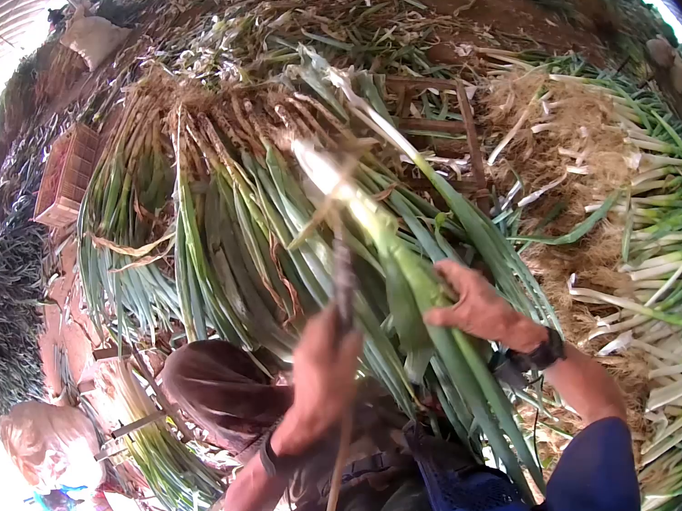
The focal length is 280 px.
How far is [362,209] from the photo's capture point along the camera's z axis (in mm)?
422

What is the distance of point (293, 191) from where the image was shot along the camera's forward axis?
1.851ft

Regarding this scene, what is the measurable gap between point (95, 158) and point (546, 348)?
209.5 cm

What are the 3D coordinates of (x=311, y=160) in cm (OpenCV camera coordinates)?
(-5.6, -18.5, 52.4)

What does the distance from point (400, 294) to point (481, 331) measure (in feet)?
0.40

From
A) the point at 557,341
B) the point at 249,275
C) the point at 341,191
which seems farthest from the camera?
the point at 249,275

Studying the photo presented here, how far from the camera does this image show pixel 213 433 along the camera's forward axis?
0.39 meters

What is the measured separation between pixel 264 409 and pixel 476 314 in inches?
15.11

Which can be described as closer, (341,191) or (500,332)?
(500,332)

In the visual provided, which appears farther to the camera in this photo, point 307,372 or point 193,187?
point 193,187

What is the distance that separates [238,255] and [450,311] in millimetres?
459

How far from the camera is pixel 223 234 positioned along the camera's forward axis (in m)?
0.60

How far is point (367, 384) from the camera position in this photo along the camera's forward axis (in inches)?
20.08

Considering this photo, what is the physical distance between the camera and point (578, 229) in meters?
0.63

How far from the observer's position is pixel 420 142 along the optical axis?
1025 millimetres

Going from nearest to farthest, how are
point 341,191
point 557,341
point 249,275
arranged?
point 557,341 < point 341,191 < point 249,275

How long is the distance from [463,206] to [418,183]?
493 mm

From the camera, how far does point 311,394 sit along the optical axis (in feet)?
0.92

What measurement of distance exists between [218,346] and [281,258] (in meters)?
0.23

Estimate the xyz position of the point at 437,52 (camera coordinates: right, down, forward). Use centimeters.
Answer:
(50.7, -105.2, 110.1)

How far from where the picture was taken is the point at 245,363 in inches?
21.04

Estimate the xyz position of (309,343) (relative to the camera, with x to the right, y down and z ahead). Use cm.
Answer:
(-3.5, 9.8, 30.2)

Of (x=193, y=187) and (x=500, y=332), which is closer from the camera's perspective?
(x=500, y=332)
